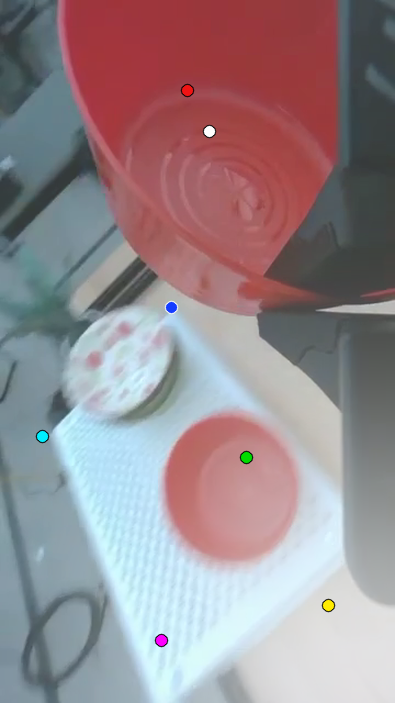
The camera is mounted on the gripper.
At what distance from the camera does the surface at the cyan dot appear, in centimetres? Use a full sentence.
The surface at the cyan dot is at a depth of 184.1 cm.
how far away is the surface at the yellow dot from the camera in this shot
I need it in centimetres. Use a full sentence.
The surface at the yellow dot appears at a camera distance of 37.5 cm.
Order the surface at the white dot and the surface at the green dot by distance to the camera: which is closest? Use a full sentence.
Between the surface at the white dot and the surface at the green dot, the one that comes first in depth is the surface at the white dot.
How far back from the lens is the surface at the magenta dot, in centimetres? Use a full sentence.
The surface at the magenta dot lies at roughly 30.4 cm from the camera.
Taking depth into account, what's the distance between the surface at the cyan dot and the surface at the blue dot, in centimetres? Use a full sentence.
A string stretched from the surface at the cyan dot to the surface at the blue dot would measure 149.0 cm.
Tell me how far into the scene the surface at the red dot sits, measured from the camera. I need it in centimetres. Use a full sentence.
The z-distance from the camera to the surface at the red dot is 13.5 cm.
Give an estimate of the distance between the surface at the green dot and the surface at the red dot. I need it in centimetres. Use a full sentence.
Taking depth into account, the surface at the green dot and the surface at the red dot are 28.1 cm apart.
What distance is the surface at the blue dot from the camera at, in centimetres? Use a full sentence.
The camera is separated from the surface at the blue dot by 68.4 cm.
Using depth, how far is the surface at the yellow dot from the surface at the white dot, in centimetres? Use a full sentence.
The direct distance between the surface at the yellow dot and the surface at the white dot works out to 45.1 cm.
